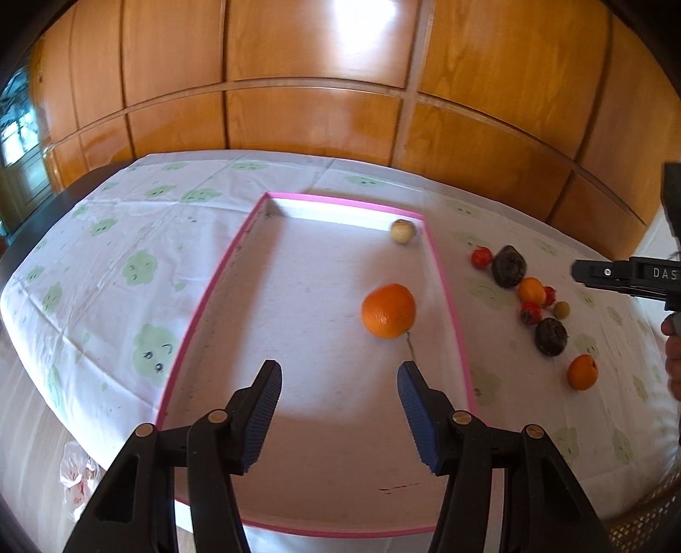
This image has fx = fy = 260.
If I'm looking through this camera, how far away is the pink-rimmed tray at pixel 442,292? 20.9cm
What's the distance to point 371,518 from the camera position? 11.2cm
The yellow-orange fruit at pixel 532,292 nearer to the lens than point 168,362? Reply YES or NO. NO
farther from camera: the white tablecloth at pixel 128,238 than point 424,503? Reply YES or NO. YES
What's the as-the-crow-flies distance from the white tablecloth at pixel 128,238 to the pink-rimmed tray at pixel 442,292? 37.9cm
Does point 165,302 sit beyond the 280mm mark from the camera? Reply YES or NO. NO
